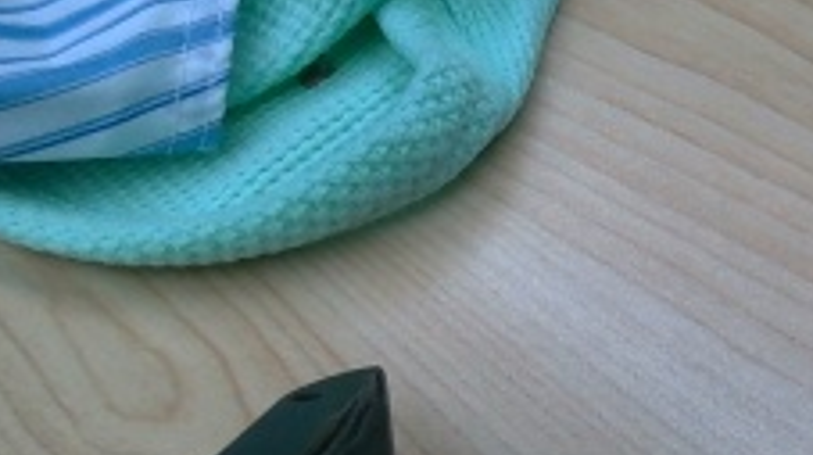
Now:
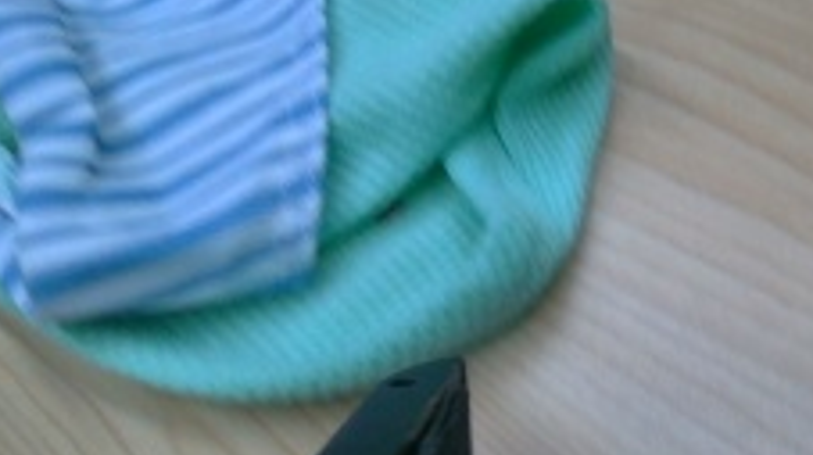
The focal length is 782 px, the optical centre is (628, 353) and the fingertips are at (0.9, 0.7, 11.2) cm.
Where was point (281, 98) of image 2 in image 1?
out of view
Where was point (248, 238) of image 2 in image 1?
[145, 85]
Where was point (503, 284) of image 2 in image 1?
[436, 141]
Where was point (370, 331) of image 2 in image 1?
[285, 194]
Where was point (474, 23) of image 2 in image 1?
out of view
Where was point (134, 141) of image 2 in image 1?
out of view
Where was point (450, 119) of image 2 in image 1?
out of view
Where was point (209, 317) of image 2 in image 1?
[97, 174]
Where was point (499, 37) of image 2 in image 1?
out of view
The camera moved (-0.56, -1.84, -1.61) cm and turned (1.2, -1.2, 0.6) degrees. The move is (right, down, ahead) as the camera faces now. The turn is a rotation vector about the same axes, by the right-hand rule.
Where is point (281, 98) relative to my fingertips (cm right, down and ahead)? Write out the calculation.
In image 1: out of view, so can't triangulate
Depth ≈ 15.2 cm
Right of the camera = (x - centre x) · depth / focal length = (281 - 628) · 15.2 / 782 = -6.7 cm
Down from the camera = (y - centre y) · depth / focal length = (98 - 353) · 15.2 / 782 = -5.0 cm
From the fingertips = (right, down, depth) - fingertips = (-6.7, -5.0, 15.2) - (0.9, 0.7, 11.2) = (-7.6, -5.7, 4.0) cm
Between the fingers? no
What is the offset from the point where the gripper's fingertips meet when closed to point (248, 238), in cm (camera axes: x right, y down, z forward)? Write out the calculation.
In image 1: (145, 85)
Lens distortion: small
Without the rotation = (145, 85) rotated by (-1.2, 1.2, -0.6) degrees = (168, 111)
Disparity in y = 111 - 238 = -127 px
Pixels from centre = 111 - 353 = -242 px
Depth = (focal length · move down - pixels from centre · move ahead) / disparity = (782 · (-1.84) - (-242) · (-1.61)) / (-127) = (-1438.88 - 389.62) / (-127) = -1828.5 / (-127) = 14.4 cm
Right of the camera = (x - centre x) · depth / focal length = (248 - 628) · 14.4 / 782 = -7.0 cm
Down from the camera = (y - centre y) · depth / focal length = (238 - 353) · 14.4 / 782 = -2.1 cm
From the fingertips = (right, down, depth) - fingertips = (-7.0, -2.1, 14.4) - (0.9, 0.7, 11.2) = (-7.9, -2.8, 3.2) cm
Between the fingers? no
